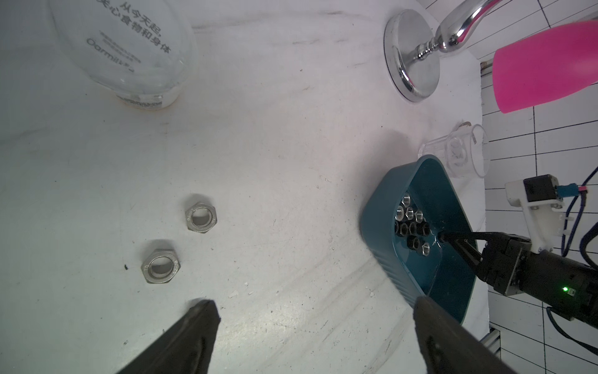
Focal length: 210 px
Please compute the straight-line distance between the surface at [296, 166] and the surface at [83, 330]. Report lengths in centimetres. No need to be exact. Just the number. 22
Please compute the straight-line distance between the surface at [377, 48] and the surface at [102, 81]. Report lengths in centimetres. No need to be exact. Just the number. 36
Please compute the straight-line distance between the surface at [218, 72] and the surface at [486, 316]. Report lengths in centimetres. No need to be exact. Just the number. 78
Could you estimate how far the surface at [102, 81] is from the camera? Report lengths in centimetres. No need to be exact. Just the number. 12
